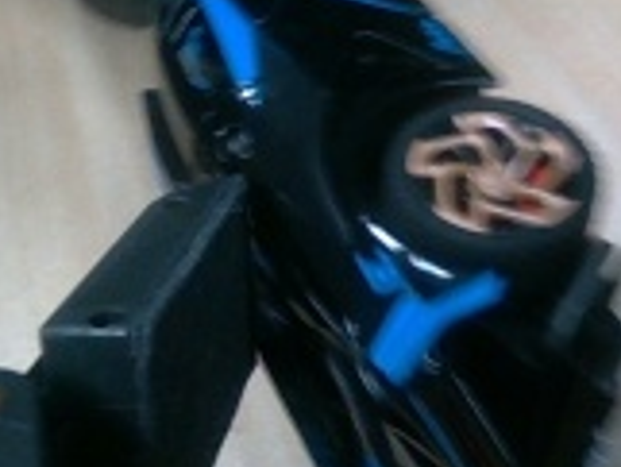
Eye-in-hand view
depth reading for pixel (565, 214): 3.1 in
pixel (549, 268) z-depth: 3.1 in
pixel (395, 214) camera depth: 3.3 in
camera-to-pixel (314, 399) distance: 3.7 in
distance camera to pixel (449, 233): 3.1 in
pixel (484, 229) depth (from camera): 3.1 in
